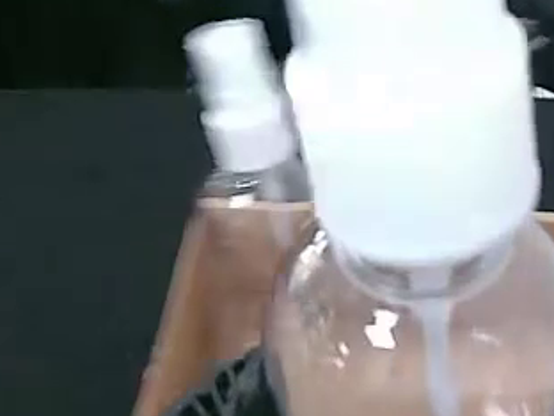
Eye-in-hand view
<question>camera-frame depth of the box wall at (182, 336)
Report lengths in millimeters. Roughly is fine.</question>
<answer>~294 millimetres.</answer>
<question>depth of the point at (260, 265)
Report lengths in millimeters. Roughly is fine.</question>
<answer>~297 millimetres.</answer>
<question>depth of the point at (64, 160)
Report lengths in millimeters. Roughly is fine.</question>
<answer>~420 millimetres.</answer>
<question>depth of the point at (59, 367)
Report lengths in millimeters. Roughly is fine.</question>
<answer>~333 millimetres.</answer>
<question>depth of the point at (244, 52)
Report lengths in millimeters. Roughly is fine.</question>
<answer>~241 millimetres.</answer>
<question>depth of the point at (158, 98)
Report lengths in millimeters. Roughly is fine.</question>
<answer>~452 millimetres.</answer>
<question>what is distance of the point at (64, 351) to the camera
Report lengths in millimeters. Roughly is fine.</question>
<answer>~339 millimetres.</answer>
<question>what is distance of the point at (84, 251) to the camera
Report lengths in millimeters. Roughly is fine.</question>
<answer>~377 millimetres.</answer>
